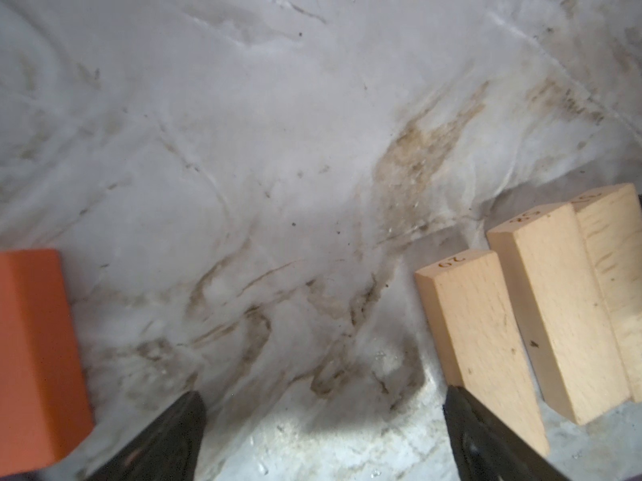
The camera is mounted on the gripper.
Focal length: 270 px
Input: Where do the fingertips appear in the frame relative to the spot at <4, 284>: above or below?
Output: below
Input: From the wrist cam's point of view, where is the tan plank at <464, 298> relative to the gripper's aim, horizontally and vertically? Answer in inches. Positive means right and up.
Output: [1.9, 1.3]
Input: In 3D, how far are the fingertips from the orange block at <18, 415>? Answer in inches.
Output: 3.5
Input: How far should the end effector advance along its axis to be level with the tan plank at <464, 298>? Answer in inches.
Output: 0.5
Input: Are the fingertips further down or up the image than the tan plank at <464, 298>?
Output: down
